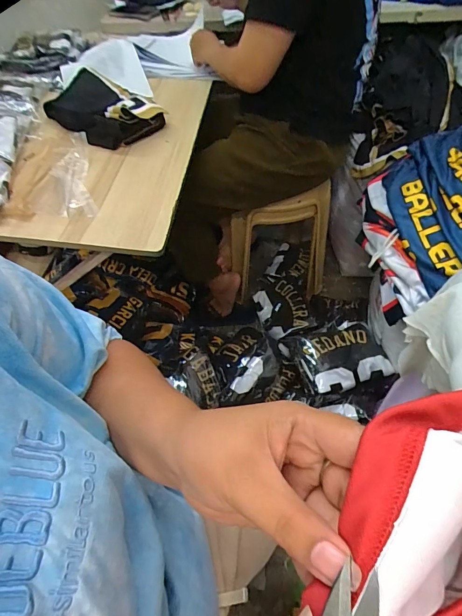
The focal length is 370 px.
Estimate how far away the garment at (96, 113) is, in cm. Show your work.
Edges: (43, 106), (165, 124)
Real size ≈ 27.5 cm
Size in pixels = √((165 - 43)² + (124 - 106)²) = 123 px
Distance from the camera = focal length · real size / size in pixels = 370 · 27.5 / 123 = 82.7 cm
